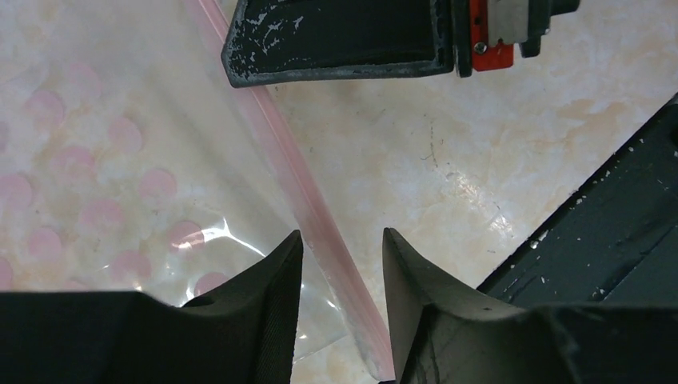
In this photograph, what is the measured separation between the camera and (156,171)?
234mm

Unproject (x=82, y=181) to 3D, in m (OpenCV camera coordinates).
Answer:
(-0.177, -0.007, 0.231)

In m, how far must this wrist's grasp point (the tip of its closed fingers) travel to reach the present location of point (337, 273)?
0.098

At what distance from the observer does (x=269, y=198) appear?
238 mm

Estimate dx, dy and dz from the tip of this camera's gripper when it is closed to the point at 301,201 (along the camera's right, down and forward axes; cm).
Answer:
(-3.0, -1.3, 9.0)

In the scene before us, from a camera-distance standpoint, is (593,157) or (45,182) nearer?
(45,182)

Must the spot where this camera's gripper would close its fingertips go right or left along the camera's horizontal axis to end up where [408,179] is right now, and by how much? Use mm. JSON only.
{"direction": "right", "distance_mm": 45}

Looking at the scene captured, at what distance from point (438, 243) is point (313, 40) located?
18.0 centimetres

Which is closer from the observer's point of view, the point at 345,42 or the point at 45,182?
the point at 345,42

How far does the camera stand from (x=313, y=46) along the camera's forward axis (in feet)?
0.335

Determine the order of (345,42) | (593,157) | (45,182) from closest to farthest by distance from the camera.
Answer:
(345,42), (45,182), (593,157)

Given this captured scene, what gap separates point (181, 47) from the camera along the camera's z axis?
23.6 cm

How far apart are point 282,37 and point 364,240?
0.161 meters

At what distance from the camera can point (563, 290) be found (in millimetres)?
245

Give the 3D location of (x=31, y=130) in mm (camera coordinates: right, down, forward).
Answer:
(-211, -42, 230)

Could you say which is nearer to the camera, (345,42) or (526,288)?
(345,42)

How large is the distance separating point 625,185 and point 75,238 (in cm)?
38.9

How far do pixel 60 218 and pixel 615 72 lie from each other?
0.406 metres

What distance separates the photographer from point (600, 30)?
0.827 ft

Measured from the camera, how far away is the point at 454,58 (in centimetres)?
7.6

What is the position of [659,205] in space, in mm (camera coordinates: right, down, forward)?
(229, 10, 249)

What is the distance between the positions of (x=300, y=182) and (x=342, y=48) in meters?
0.148

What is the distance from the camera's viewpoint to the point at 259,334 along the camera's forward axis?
2.51 inches

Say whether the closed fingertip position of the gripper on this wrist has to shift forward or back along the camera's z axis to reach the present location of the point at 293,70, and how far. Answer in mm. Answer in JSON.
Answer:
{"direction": "back", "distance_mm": 41}

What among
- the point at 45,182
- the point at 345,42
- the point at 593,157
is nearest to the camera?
the point at 345,42

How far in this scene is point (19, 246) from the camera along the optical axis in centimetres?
22.8

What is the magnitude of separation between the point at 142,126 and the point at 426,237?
0.688 feet
